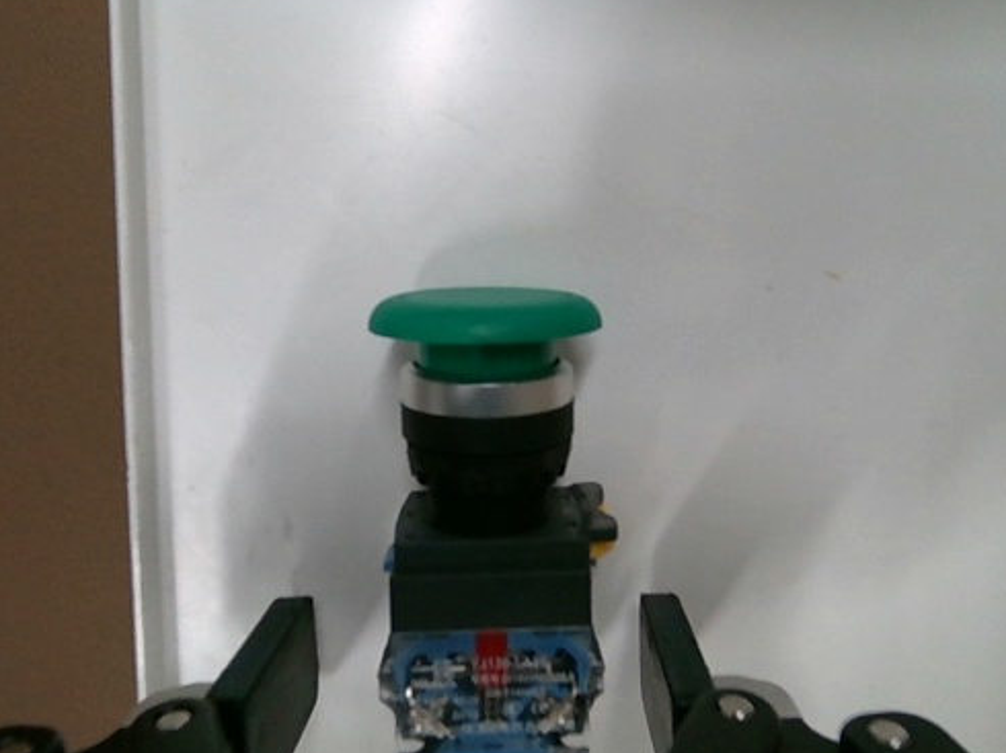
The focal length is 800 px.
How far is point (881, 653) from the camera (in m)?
0.16
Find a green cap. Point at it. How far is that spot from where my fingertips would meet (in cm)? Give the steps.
Where the fingertips would meet: at (476, 628), depth ≈ 16.4 cm
Green cap: at (493, 335), depth ≈ 11.9 cm
Ahead = object depth - fingertip depth = 11.9 - 16.4 = -4.5 cm
Right of the fingertips ≈ 0.6 cm
Down from the fingertips ≈ -6.0 cm
Distance = √(ahead² + right² + down²) = √((-4.5)² + 0.6² + (-6.0)²) = 7.5 cm
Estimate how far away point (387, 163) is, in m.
0.15
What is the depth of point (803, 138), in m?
0.15
